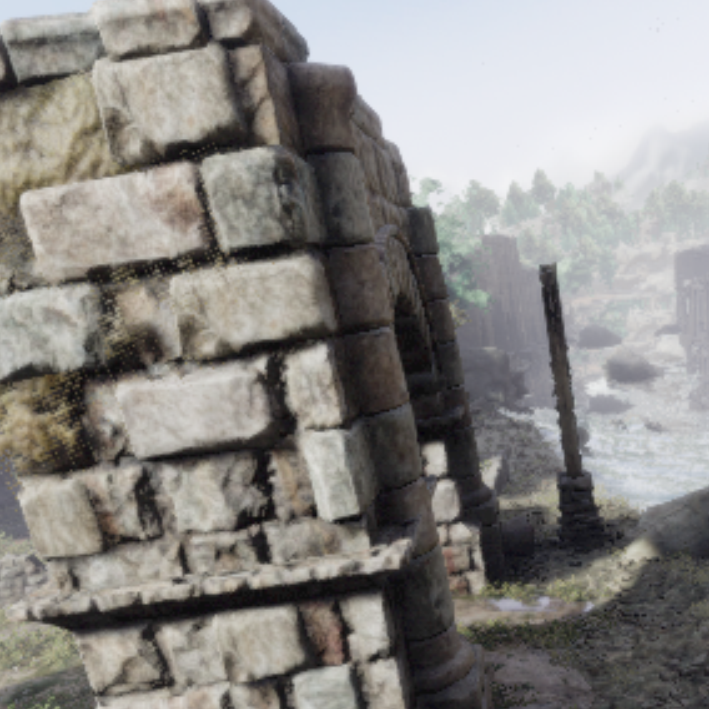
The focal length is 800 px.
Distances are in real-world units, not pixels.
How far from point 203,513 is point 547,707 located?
12.1 ft

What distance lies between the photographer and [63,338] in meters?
6.10

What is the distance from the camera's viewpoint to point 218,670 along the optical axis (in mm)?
6298

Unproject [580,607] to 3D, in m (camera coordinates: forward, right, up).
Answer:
(10.54, 3.16, -3.55)

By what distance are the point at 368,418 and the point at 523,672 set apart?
4253mm

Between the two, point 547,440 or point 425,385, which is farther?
point 547,440

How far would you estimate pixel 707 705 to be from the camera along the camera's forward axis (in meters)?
7.32

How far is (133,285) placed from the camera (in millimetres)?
6068

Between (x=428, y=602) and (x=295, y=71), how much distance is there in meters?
4.12

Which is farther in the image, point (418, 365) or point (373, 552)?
point (418, 365)

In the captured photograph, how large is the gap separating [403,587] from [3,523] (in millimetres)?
19415

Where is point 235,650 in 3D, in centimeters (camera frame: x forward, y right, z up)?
(614, -93, -231)

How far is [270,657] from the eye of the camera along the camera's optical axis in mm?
6106

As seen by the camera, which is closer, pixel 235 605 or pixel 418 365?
pixel 235 605

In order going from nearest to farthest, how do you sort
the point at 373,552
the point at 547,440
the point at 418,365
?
1. the point at 373,552
2. the point at 418,365
3. the point at 547,440

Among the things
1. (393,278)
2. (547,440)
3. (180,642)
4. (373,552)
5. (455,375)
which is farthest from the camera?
(547,440)

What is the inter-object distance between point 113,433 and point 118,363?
52 cm

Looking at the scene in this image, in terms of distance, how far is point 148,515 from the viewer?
6.25 m

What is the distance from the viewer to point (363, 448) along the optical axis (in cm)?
613

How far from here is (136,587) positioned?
6191mm

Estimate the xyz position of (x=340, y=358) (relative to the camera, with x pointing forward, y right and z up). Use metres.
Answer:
(6.16, -0.08, -0.07)

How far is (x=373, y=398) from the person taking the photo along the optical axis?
644 centimetres

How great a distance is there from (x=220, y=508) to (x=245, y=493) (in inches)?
9.1
